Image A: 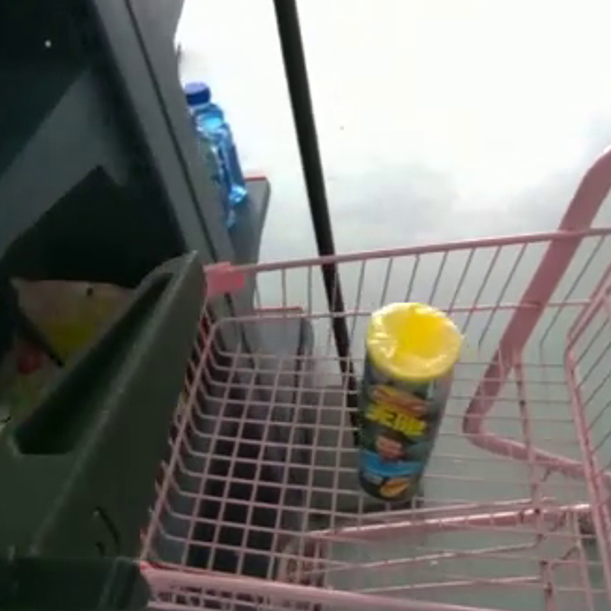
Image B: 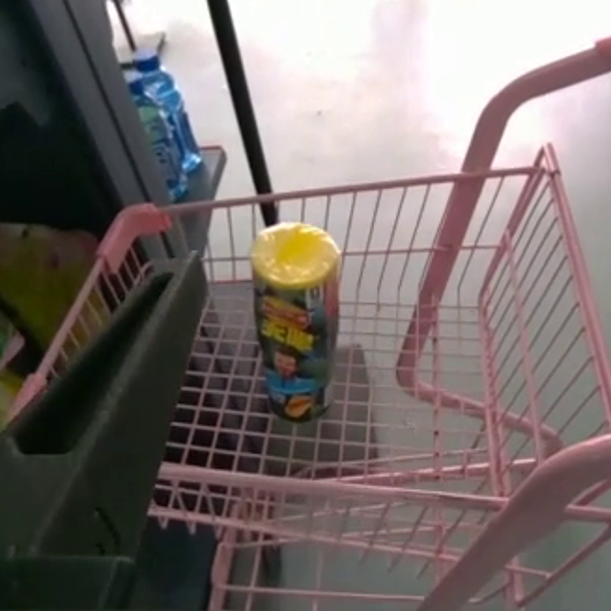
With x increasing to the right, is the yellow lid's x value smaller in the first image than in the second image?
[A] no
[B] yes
A
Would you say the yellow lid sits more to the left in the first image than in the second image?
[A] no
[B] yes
A
